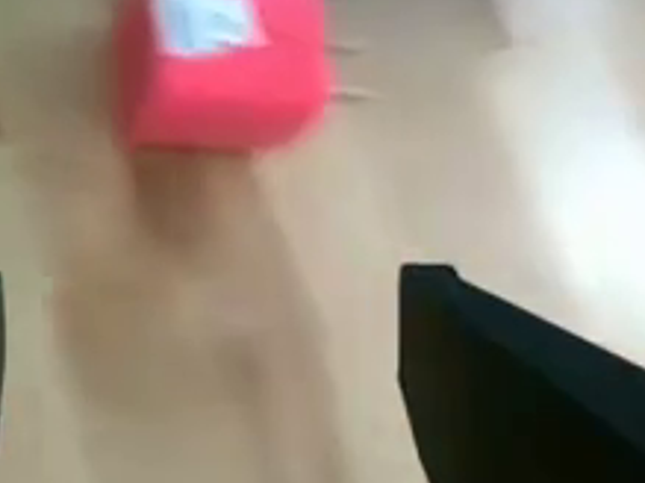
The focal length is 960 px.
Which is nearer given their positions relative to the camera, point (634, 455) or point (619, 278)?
point (634, 455)

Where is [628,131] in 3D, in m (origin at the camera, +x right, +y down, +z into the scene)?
(0.085, -0.032, 0.292)

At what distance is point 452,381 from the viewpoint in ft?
0.32

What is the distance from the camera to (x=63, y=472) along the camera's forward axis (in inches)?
7.57

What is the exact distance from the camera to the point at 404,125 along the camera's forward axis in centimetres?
25.5

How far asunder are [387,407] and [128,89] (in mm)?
94

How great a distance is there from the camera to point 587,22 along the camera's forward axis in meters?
0.30

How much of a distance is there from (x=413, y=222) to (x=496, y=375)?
0.16 metres

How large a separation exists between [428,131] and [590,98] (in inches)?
2.25

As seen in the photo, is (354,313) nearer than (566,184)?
Yes

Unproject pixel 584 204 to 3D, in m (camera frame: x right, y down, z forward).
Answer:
(0.069, -0.011, 0.277)

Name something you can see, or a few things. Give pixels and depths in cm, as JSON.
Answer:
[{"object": "pink-red cube", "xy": [225, 54], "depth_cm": 19.6}]

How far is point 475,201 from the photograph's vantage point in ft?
0.85

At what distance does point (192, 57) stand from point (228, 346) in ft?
0.21

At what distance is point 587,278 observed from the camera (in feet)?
0.89

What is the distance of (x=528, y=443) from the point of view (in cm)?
8.5

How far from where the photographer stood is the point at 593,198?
0.914 ft
